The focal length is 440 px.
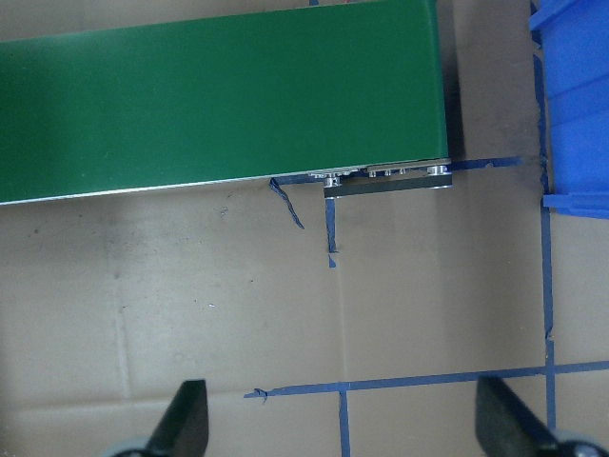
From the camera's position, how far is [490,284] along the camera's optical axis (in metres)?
0.49

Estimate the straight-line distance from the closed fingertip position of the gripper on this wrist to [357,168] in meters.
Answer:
0.28

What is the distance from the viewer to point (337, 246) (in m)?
0.49

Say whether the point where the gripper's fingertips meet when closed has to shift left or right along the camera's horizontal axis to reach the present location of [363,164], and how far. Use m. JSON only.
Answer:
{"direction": "right", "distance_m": 0.042}

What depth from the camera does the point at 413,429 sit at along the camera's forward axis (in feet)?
1.66

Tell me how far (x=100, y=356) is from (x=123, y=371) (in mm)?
31

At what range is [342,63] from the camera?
0.41m

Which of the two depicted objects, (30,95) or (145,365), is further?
(145,365)

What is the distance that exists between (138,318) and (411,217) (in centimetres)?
32.5

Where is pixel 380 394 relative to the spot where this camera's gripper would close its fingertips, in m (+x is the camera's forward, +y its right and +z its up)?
(0.343, 0.072, -0.131)

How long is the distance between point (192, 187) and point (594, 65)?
40.6 centimetres

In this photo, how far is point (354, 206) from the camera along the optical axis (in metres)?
0.49

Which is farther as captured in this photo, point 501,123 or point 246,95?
point 501,123

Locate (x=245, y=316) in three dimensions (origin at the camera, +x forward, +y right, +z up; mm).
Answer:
(497, -68, -99)

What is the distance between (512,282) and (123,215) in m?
0.44

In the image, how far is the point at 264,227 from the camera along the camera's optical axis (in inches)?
19.29

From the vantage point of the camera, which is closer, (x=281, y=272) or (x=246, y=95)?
(x=246, y=95)

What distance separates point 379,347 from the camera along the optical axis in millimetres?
499

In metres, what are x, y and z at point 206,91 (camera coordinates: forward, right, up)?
(0.413, -0.094, 0.127)

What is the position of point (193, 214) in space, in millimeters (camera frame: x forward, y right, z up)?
(489, -125, 15)

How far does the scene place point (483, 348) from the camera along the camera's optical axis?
49.9cm

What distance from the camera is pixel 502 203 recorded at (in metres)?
0.49

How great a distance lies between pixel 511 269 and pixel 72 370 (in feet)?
1.67

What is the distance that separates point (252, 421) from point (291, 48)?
0.40 meters

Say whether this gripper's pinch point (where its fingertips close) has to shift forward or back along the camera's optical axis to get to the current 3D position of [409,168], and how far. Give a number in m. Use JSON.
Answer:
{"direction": "forward", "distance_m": 0.251}
